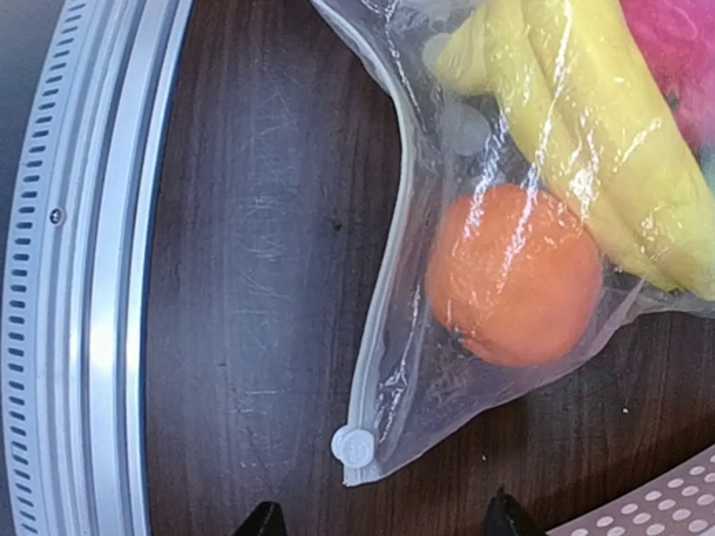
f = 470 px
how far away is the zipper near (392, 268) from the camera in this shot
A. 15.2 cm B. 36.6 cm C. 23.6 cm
C
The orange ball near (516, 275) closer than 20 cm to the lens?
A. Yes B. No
A
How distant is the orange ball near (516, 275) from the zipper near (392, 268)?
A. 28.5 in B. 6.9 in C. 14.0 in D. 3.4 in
D
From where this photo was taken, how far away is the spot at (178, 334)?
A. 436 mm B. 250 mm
B
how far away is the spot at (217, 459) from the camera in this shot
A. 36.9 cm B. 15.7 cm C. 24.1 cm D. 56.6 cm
C
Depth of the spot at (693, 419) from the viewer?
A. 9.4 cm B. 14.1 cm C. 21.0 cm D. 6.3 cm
C
